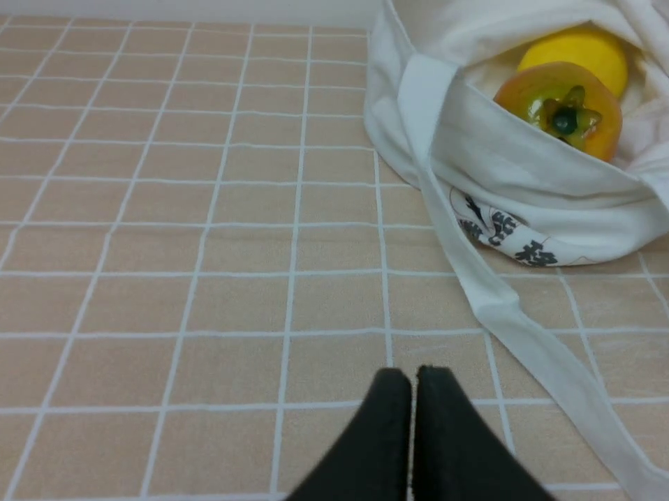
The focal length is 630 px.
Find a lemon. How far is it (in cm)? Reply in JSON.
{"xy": [584, 45], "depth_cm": 40.2}
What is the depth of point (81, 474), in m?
0.243
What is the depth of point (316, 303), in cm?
31.4
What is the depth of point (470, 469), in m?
0.080
